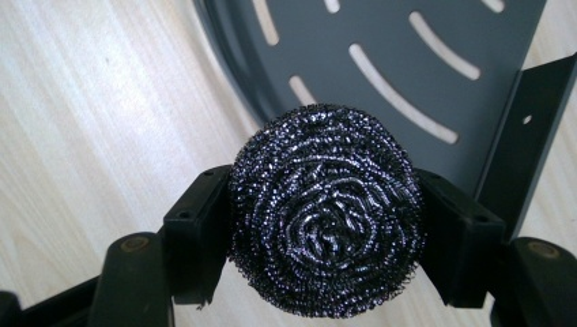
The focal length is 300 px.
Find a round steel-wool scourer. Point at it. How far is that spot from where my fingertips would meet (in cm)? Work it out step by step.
Where the fingertips would meet: pixel (311, 180), depth ≈ 11.2 cm
Round steel-wool scourer: pixel (327, 196), depth ≈ 7.2 cm
Ahead = object depth − fingertip depth = 7.2 − 11.2 = -4.0 cm
Right of the fingertips ≈ 0.1 cm
Down from the fingertips ≈ 0.2 cm
Straight-line distance = √(ahead² + right² + down²) = √((-4.0)² + 0.1² + 0.2²) = 4.0 cm
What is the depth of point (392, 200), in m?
0.07
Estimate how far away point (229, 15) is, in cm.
17.0
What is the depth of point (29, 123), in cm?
17.6
